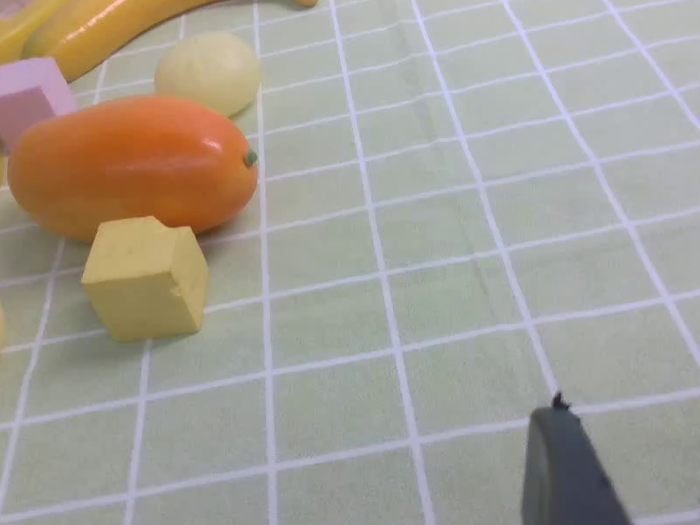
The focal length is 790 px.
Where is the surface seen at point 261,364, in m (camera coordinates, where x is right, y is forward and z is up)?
(-0.033, 0.293, -0.038)

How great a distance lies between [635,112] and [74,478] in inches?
10.81

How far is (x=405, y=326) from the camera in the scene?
292mm

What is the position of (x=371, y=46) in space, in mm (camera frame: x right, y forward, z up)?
(12, 442, 120)

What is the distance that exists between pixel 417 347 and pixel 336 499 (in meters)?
0.064

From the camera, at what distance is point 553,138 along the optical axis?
353mm

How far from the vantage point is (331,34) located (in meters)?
0.461

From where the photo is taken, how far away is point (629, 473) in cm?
23.6

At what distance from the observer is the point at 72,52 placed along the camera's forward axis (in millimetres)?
473

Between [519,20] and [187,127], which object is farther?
[519,20]

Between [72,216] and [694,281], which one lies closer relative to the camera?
[694,281]

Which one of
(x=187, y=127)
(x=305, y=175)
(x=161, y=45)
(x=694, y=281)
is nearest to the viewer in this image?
(x=694, y=281)

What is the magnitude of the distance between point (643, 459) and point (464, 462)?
2.08 inches

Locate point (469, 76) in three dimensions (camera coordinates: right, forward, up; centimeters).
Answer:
(6.0, 40.1, 9.4)

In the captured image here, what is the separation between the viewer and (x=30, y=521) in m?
0.263

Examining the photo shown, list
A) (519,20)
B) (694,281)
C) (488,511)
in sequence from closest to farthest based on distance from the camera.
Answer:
(488,511), (694,281), (519,20)

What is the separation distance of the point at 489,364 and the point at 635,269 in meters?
0.067

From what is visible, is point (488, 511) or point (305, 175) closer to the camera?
point (488, 511)

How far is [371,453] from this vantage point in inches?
10.09

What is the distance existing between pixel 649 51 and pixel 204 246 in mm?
231

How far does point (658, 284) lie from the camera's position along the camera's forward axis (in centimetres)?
28.4

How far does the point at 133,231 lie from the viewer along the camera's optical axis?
1.010 feet

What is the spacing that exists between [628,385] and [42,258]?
0.850ft
